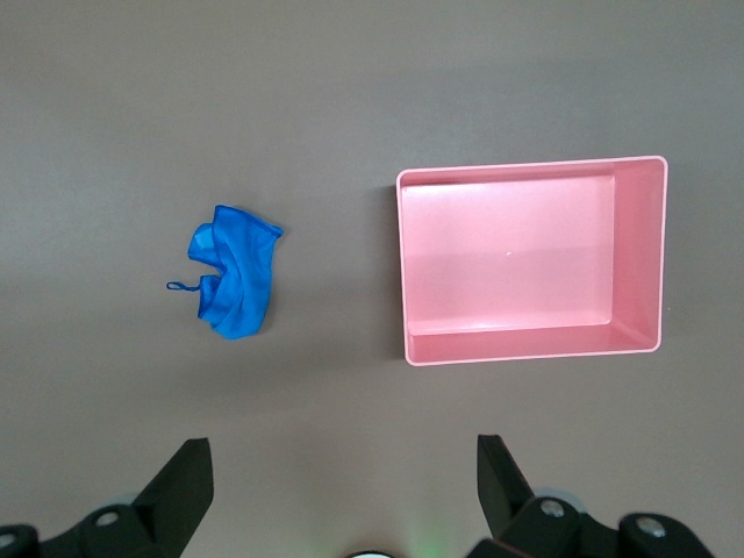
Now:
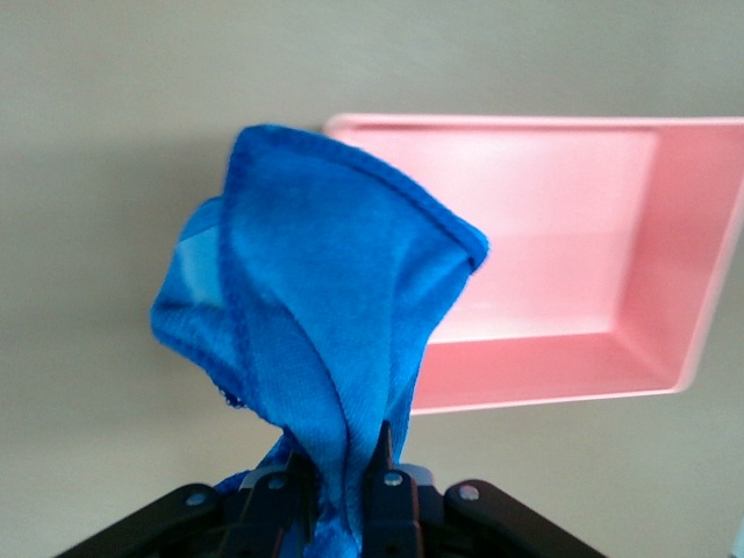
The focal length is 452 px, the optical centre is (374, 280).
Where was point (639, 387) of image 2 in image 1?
[628, 351]
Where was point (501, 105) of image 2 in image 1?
[504, 166]
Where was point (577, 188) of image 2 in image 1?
[564, 216]
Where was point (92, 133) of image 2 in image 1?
[264, 195]
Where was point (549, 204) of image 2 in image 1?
[546, 227]
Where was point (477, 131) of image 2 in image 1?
[490, 183]
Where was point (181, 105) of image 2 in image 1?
[314, 177]
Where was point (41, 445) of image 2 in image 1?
[206, 405]
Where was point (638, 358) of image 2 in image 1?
[630, 336]
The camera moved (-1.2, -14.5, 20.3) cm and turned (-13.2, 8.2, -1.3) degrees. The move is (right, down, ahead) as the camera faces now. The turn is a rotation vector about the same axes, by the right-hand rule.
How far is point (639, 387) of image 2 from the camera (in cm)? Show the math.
Same point in image 1: (628, 351)
Lens distortion: small
With the camera's turn undone = (628, 351) rotated by (13.2, -8.2, 1.3) degrees = (546, 249)
Shift in y = 249 − 387 = -138 px
Pixels from centre = 249 − 280 = -31 px
Depth = (focal length × move down − pixels from centre × move ahead) / shift = (452 × (-14.5) − (-31) × 20.3) / (-138) = (-6554 − (-629.3)) / (-138) = -5924.7 / (-138) = 42.9 cm
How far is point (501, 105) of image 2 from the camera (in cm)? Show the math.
Same point in image 1: (504, 166)
Lens distortion: small
With the camera's turn undone = (504, 166) rotated by (13.2, -8.2, 1.3) degrees = (448, 54)
Shift in x = 448 − 501 = -53 px
Pixels from centre = 448 − 374 = 74 px
Depth = (focal length × move right − pixels from centre × move ahead) / shift = (452 × (-1.2) − 74 × 20.3) / (-53) = (-542.4 − 1502.2) / (-53) = -2044.6 / (-53) = 38.6 cm
